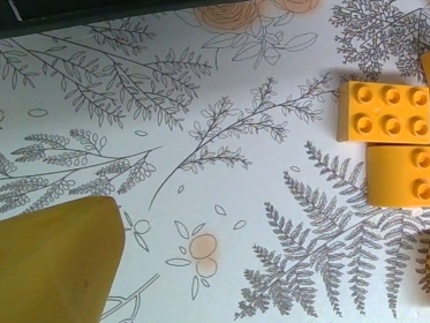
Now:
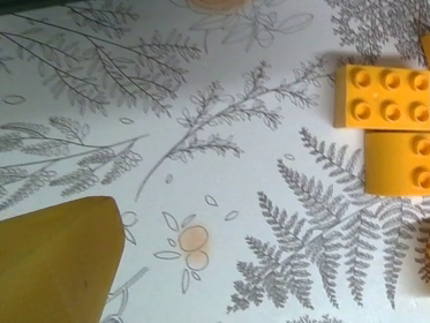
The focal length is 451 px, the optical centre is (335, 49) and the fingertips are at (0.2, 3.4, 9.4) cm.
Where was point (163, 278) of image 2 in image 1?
[174, 284]
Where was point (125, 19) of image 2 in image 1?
[141, 37]
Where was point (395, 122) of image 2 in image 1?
[396, 136]
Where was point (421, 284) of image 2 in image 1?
[422, 294]
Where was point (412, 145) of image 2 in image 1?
[411, 158]
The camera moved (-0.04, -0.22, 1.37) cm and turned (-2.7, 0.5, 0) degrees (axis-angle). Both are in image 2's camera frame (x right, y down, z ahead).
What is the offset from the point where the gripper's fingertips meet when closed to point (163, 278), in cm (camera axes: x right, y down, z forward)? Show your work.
Match in image 1: (174, 284)
Lens distortion: small
With the camera's turn undone = (174, 284) rotated by (2.7, -0.5, 0) degrees = (173, 258)
Disparity in y = 258 - 278 = -20 px
Pixels from centre = 258 - 49 = 209 px
Depth = (focal length · move down - pixels from centre · move ahead) / disparity = (451 · (-0.22) - 209 · 1.37) / (-20) = (-99.22 - 286.33) / (-20) = -385.55 / (-20) = 19.3 cm
Right of the camera ≈ -7.4 cm
Down from the camera ≈ 10.0 cm
Offset = (right, down, depth) - fingertips = (-7.4, 10.0, 19.3) - (0.2, 3.4, 9.4) = (-7.6, 6.6, 9.9) cm
Between the fingers? no
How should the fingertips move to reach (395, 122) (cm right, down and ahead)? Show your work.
Match in image 1: (396, 136)
Lens distortion: small
With the camera's turn undone = (396, 136) rotated by (2.7, -0.5, 0) degrees = (392, 114)
Disparity in y = 114 - 122 = -8 px, too small to triangulate
Depth ≈ 22.4 cm
Right of the camera = (x - centre x) · depth / focal length = (395 - 335) · 22.4 / 451 = 3.0 cm
Down from the camera = (y - centre y) · depth / focal length = (122 - 49) · 22.4 / 451 = 3.6 cm
Offset = (right, down, depth) - fingertips = (3.0, 3.6, 22.4) - (0.2, 3.4, 9.4) = (2.8, 0.2, 13.0) cm
Between the fingers? no
